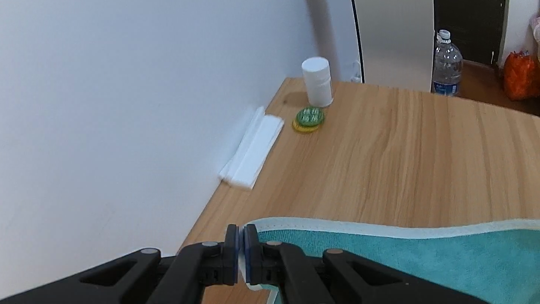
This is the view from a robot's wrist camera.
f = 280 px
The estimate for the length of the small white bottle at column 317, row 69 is 8.0cm.
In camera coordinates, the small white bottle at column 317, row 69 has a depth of 39.1cm.
